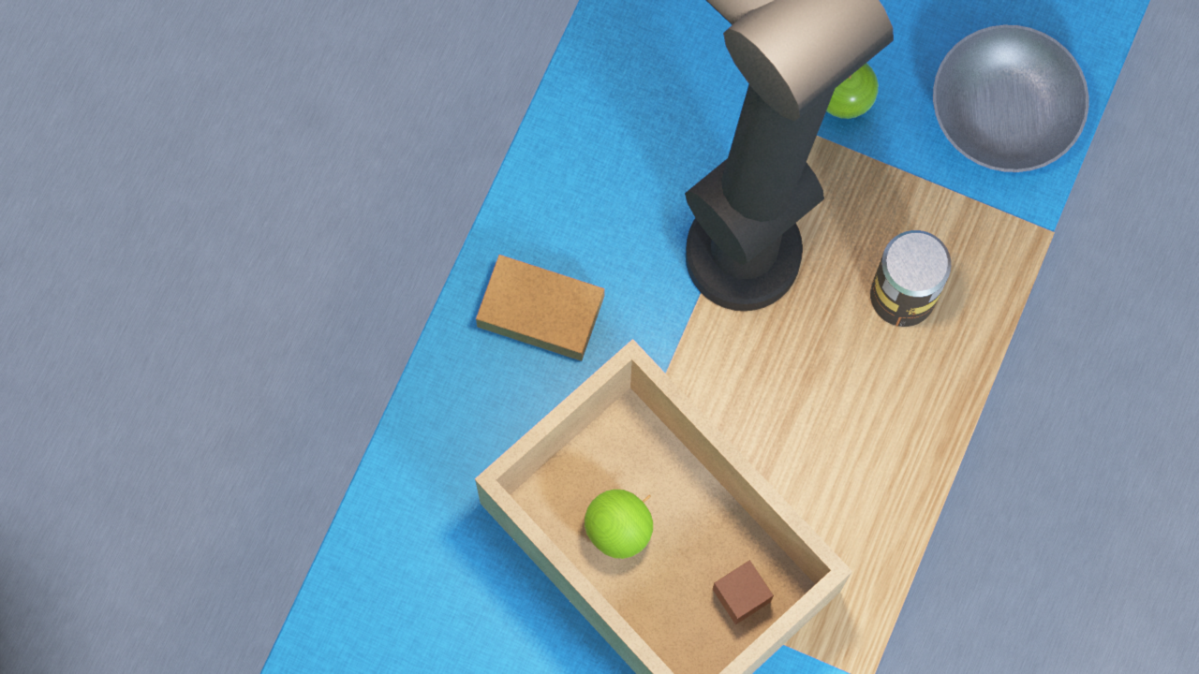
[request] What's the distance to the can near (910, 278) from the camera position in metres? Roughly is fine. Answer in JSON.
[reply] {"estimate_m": 2.5}
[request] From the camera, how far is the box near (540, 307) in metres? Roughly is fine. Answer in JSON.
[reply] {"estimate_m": 2.6}
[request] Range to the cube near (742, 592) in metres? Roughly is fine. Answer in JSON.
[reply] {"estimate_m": 2.5}
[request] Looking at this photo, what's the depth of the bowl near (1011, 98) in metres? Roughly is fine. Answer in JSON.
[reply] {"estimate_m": 2.7}
